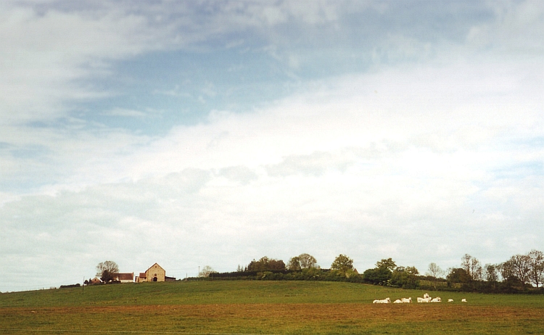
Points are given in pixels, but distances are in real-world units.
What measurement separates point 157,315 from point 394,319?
21.6 metres

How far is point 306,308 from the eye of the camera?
163 feet

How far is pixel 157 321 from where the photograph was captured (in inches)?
1433

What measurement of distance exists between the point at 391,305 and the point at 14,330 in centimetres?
4094

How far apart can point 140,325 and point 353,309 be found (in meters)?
24.3

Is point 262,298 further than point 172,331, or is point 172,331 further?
point 262,298

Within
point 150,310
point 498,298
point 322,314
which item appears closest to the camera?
point 322,314

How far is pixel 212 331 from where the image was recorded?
29312mm

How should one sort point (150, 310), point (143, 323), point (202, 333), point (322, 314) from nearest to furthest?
point (202, 333)
point (143, 323)
point (322, 314)
point (150, 310)

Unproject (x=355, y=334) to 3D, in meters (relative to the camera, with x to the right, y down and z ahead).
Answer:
(4.88, 9.83, 26.58)

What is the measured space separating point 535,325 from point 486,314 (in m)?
8.90

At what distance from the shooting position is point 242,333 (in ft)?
88.6

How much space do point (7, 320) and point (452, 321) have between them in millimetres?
38519

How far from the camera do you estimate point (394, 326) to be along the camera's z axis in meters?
30.5

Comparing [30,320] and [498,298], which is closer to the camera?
[30,320]

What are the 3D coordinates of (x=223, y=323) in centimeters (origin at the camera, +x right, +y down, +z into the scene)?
(-365, 1166, 3372)

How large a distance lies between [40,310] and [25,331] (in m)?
31.9

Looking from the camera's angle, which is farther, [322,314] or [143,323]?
[322,314]

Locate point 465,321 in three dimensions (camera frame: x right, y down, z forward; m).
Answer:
(13.91, 11.09, 32.53)

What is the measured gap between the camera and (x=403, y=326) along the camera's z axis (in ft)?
99.5

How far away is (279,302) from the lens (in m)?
66.1

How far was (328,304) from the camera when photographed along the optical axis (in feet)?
194

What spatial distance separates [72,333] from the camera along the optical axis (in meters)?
28.1
